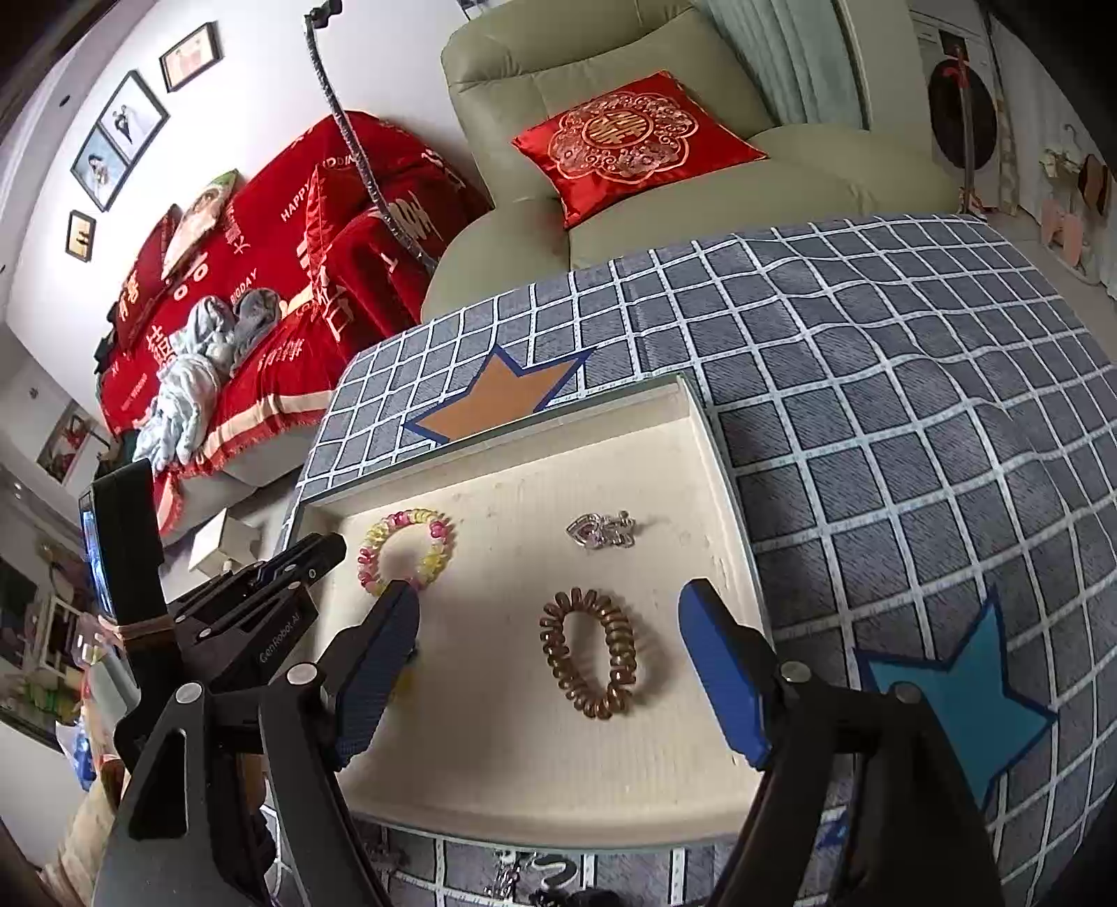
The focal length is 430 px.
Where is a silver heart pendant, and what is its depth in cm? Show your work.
Pixel: (601, 531)
Edges: (567, 533), (634, 528)
Apparent span = √((634 − 567)² + (533 − 528)²) = 67 px
Actual span ≈ 3.4 cm
Depth = focal length × actual span ÷ apparent span = 430 × 3.4 ÷ 67 = 21.8 cm
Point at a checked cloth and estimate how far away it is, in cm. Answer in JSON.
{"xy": [908, 419], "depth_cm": 17.1}
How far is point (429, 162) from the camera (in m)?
1.07
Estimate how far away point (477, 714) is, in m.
0.19
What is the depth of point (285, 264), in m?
1.18
